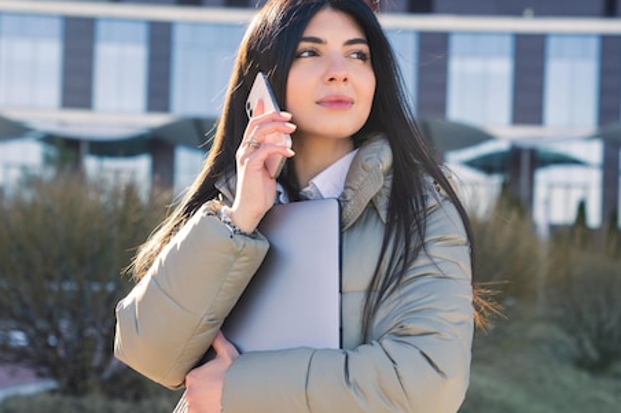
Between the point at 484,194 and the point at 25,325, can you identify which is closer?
the point at 25,325

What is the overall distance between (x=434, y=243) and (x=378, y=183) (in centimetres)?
16

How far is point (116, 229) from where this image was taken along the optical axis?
25.4ft

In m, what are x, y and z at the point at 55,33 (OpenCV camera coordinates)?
(-9.30, -6.32, 39.62)

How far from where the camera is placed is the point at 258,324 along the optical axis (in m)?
1.96

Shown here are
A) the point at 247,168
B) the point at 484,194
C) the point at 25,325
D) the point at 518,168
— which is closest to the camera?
the point at 247,168

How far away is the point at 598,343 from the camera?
550 inches

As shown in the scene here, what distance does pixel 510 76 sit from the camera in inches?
1557

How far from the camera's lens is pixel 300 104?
2114 millimetres

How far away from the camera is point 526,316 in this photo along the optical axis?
12.2m

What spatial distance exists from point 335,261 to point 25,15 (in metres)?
39.7

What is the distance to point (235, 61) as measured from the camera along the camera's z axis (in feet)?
7.47

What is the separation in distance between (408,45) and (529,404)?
2821cm

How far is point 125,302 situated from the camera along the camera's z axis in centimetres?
206

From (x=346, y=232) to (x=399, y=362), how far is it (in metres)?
0.28

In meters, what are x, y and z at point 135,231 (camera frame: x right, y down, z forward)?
(-1.27, 0.18, 7.85)

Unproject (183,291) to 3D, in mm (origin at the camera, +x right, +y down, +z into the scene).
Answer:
(-227, 152, 1926)

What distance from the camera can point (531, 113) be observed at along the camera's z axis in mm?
39578

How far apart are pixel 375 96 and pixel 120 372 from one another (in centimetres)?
609

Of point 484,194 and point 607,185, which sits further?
point 607,185

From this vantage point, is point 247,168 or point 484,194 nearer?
point 247,168

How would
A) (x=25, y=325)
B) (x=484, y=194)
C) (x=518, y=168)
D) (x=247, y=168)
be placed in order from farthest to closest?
1. (x=518, y=168)
2. (x=484, y=194)
3. (x=25, y=325)
4. (x=247, y=168)

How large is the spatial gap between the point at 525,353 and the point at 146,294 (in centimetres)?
1294
